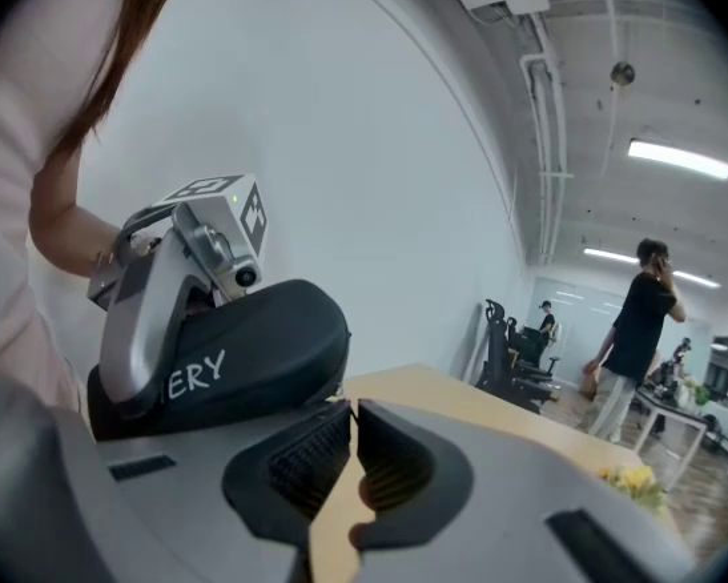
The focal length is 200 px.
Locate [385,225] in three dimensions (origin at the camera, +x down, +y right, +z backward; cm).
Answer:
(-20.6, 6.7, -61.3)

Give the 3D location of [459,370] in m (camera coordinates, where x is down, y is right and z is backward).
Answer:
(0.659, 0.810, -1.540)

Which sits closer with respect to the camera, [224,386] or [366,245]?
[224,386]

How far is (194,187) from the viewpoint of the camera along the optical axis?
11.8 cm

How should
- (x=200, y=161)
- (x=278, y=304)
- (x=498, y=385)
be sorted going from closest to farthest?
(x=278, y=304), (x=200, y=161), (x=498, y=385)

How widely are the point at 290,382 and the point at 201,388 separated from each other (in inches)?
1.36

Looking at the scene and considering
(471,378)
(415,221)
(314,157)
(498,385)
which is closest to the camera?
(314,157)

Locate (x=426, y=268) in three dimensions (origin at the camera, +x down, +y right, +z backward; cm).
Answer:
(-9.9, 26.4, -83.0)

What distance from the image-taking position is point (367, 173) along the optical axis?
20.71 inches

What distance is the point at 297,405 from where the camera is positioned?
0.075 meters

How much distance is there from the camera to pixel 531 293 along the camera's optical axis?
4.025 metres

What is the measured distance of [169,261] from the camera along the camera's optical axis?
7.8cm

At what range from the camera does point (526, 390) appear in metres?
1.194

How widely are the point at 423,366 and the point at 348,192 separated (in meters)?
0.788

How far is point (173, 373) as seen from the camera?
58 mm

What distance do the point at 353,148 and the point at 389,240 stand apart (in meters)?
0.292

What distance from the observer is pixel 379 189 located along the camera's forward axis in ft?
1.867

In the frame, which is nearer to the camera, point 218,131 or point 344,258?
point 218,131

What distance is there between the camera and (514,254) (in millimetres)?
2269

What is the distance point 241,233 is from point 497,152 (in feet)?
6.921

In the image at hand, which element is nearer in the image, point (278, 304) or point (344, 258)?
point (278, 304)

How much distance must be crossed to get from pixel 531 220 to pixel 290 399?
15.161ft
